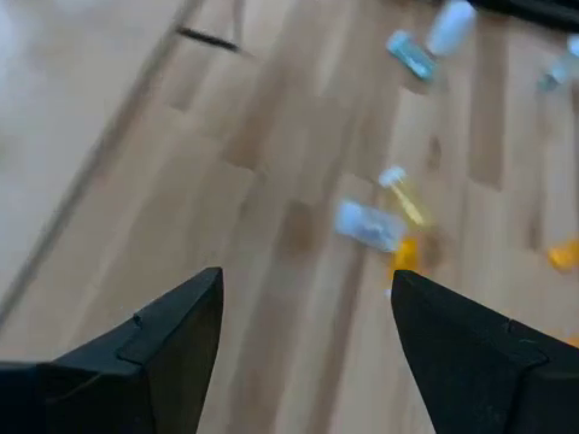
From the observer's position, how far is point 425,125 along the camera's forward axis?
461mm

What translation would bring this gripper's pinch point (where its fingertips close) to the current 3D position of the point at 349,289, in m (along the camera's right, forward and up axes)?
(0.048, 0.258, -0.049)

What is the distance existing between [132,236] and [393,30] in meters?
0.42

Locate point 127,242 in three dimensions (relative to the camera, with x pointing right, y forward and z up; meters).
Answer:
(-0.150, 0.356, -0.024)

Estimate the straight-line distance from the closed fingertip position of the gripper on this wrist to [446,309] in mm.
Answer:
38

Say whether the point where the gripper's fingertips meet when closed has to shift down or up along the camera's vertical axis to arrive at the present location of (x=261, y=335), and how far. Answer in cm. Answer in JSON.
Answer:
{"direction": "down", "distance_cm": 8.4}

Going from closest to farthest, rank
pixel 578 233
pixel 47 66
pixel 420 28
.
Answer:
pixel 47 66 → pixel 578 233 → pixel 420 28

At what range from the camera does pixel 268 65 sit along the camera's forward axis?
46.8cm

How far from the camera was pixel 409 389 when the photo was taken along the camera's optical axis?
341 mm

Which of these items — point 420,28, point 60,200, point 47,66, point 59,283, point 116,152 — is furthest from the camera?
point 420,28

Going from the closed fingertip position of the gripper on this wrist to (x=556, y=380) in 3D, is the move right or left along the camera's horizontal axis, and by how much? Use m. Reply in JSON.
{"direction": "right", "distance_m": 0.029}

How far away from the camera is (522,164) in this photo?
45.6cm

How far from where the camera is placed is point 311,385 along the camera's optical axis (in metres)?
0.33

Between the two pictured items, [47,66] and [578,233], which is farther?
[578,233]

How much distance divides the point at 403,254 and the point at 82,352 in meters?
0.35

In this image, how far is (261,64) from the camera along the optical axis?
1.532 ft

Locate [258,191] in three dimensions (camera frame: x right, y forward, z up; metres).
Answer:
(-0.031, 0.396, 0.026)

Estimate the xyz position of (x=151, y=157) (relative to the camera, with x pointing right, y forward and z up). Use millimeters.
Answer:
(-141, 395, 61)

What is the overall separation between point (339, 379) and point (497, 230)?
0.23 m

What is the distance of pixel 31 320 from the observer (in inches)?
12.60

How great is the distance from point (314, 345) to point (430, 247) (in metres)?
0.15

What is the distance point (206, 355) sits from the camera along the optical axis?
3.45 inches

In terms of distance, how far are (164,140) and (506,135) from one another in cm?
39.5

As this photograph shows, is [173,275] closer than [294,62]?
Yes

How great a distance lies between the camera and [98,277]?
34.0 cm

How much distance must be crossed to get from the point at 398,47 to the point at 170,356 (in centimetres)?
51.0
